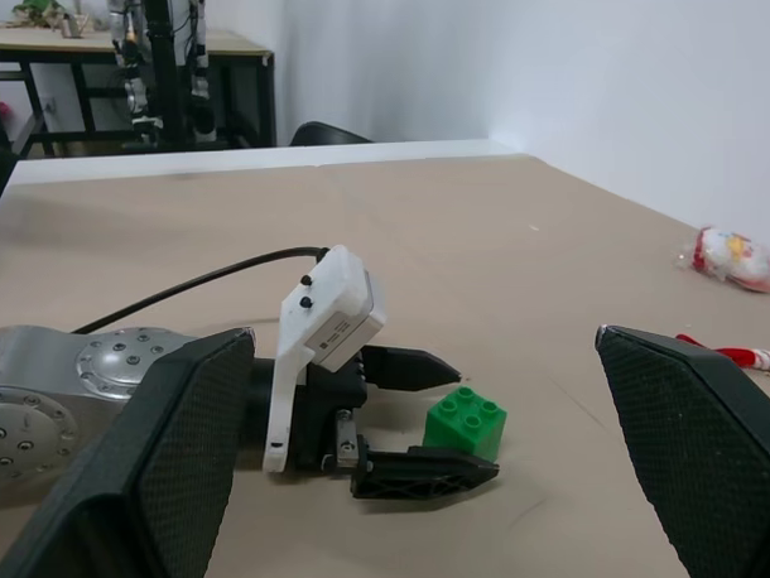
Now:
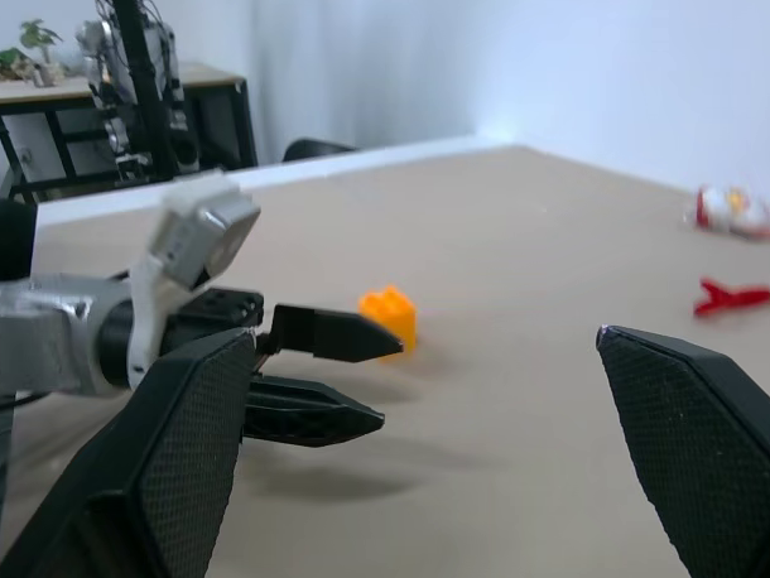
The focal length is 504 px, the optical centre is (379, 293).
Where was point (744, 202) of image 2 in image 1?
[745, 250]
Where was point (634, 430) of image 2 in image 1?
on the gripper
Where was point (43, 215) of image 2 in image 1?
[27, 171]
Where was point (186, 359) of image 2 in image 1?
on the gripper
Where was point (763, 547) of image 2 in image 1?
on the gripper
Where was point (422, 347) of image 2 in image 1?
hidden
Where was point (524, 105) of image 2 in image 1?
[539, 115]
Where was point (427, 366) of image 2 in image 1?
hidden
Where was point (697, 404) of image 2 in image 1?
on the gripper
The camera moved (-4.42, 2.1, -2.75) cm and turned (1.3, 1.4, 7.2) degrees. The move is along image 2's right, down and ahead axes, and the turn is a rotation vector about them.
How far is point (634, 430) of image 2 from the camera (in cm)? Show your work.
Match in image 1: it moves with the camera, so can't triangulate
Estimated depth ≈ 9.0 cm
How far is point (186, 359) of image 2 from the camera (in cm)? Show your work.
Match in image 1: it moves with the camera, so can't triangulate
Estimated depth ≈ 7.6 cm
